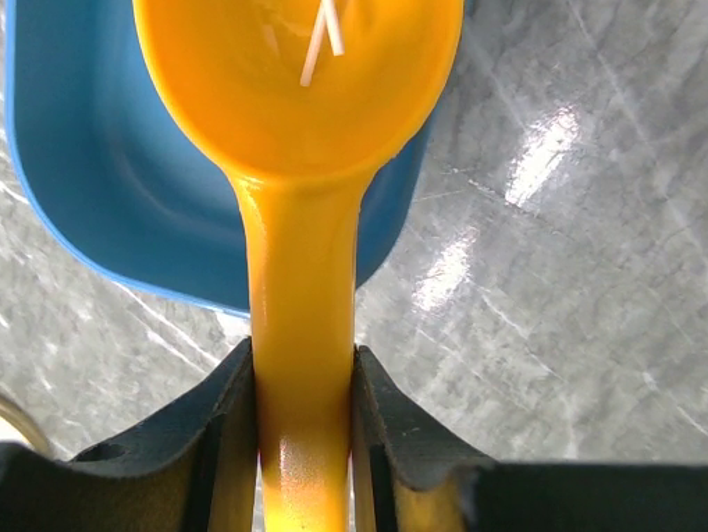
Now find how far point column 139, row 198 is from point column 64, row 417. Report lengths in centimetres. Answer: 17.4 cm
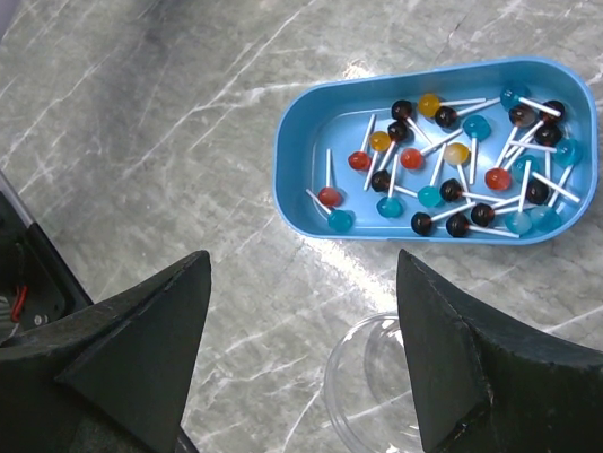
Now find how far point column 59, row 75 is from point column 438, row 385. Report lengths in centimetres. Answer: 54.6 cm
